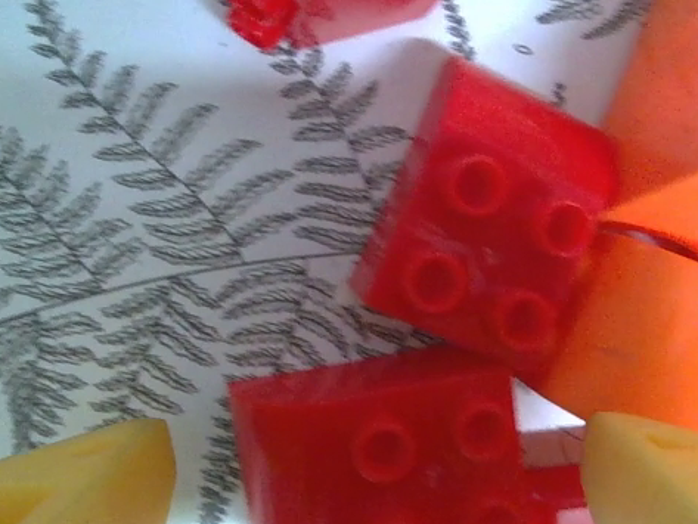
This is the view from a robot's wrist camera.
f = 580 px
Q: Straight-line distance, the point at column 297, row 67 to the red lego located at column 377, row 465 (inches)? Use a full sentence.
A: Between the point at column 297, row 67 and the red lego located at column 377, row 465, the distance is 2.8 inches.
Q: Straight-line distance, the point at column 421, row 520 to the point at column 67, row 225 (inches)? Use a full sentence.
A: Between the point at column 421, row 520 and the point at column 67, row 225, the distance is 3.0 inches.
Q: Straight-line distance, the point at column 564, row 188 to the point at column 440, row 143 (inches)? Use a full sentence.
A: Between the point at column 564, row 188 and the point at column 440, row 143, the distance is 0.9 inches.
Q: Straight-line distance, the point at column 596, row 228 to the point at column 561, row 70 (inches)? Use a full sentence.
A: Between the point at column 596, row 228 and the point at column 561, row 70, the distance is 1.3 inches.
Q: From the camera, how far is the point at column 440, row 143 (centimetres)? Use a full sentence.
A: Measured from the camera, the point at column 440, row 143 is 8.9 centimetres away.
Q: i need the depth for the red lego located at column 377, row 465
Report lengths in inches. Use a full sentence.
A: The red lego located at column 377, row 465 appears at a camera distance of 3.6 inches.
